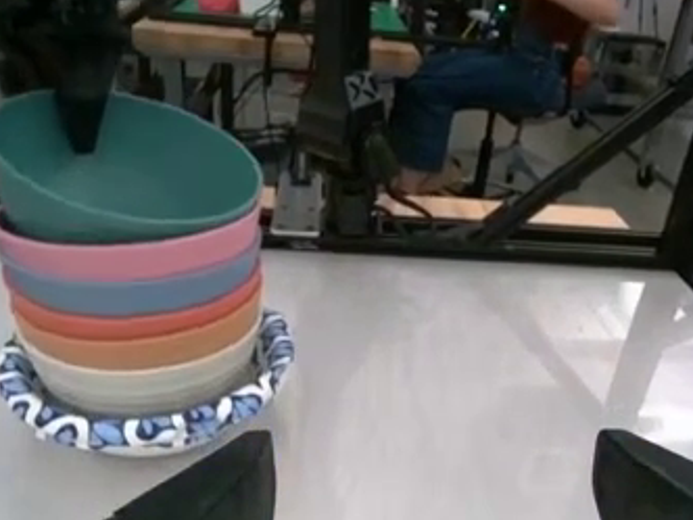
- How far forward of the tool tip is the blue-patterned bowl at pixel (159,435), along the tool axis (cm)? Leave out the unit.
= 27.3
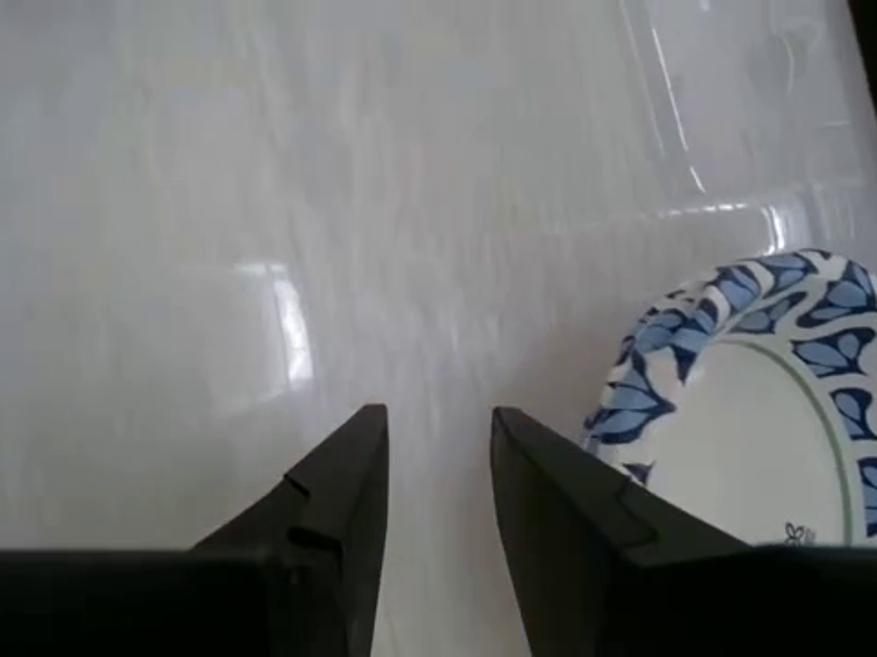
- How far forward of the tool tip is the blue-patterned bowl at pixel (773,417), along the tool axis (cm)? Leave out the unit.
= 11.2
